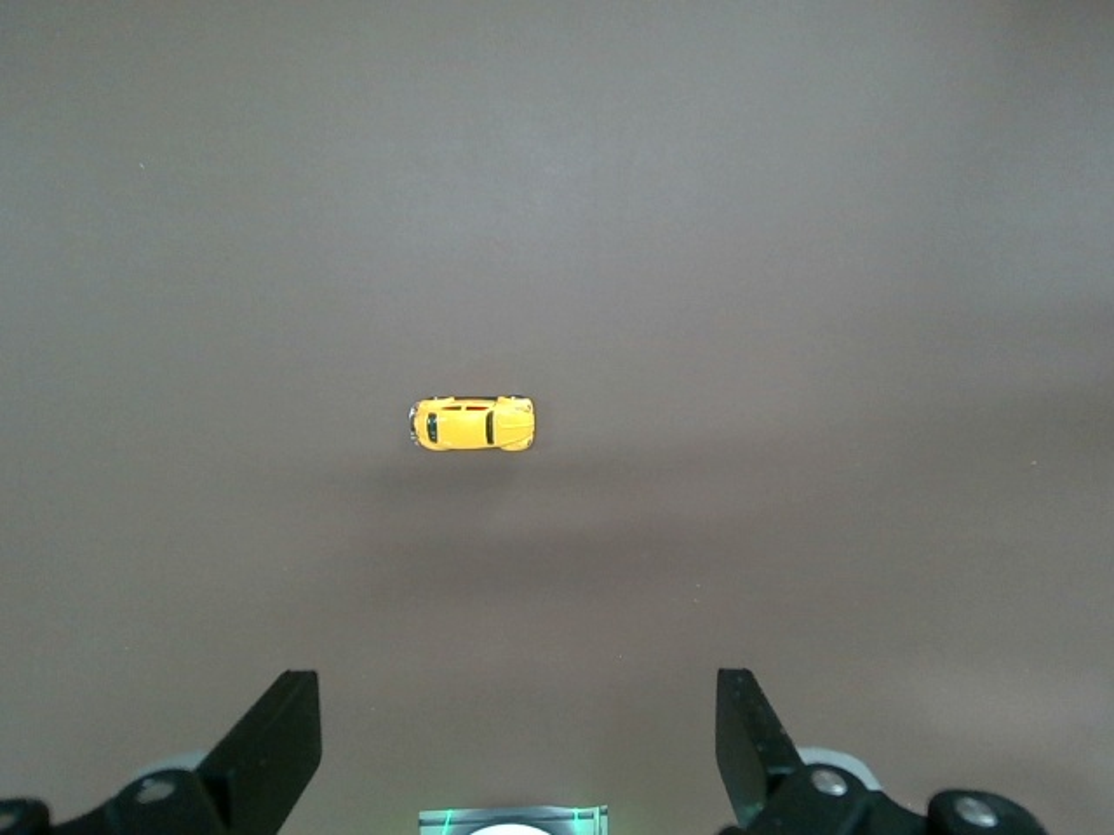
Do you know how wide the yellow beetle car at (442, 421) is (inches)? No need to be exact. Approximately 2 in.
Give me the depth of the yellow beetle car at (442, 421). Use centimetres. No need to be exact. Approximately 58 cm.
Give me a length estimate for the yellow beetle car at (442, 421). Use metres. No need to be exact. Approximately 0.11 m.
